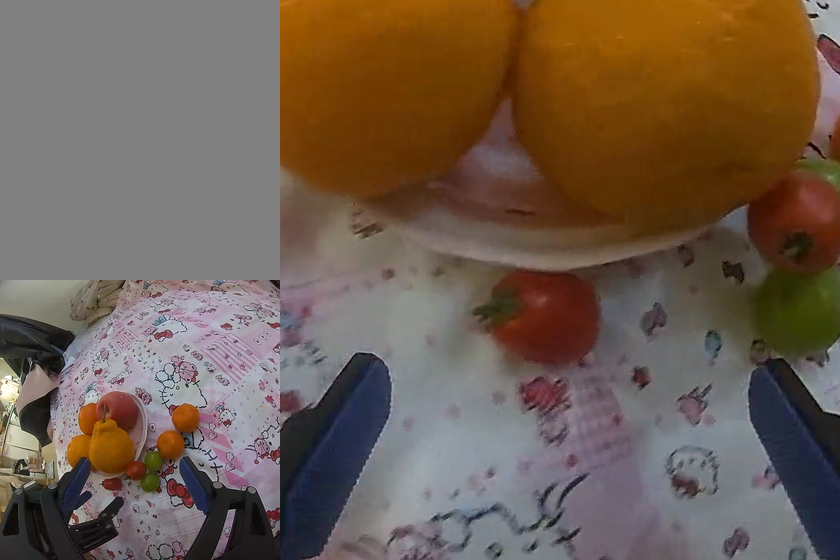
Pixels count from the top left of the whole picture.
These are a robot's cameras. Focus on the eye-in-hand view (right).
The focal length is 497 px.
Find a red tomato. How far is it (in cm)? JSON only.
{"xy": [545, 316], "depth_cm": 13.0}
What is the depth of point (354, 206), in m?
0.160
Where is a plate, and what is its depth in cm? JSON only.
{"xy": [516, 227], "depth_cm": 14.8}
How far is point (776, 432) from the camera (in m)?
0.094
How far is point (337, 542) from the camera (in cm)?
12.1
